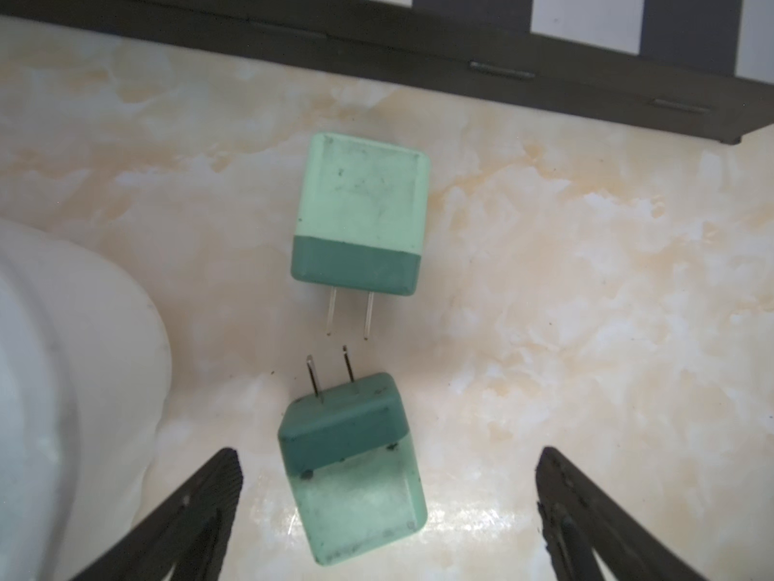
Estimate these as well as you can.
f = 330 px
Input: Give the two-axis move, ignoring depth, that centers the gripper on the white plastic tub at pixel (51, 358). A rough figure will do.
Output: 0.06 m left / 0.05 m up
Input: Find the distance between the white plastic tub and the camera. A rough figure will do.
Output: 0.06 m
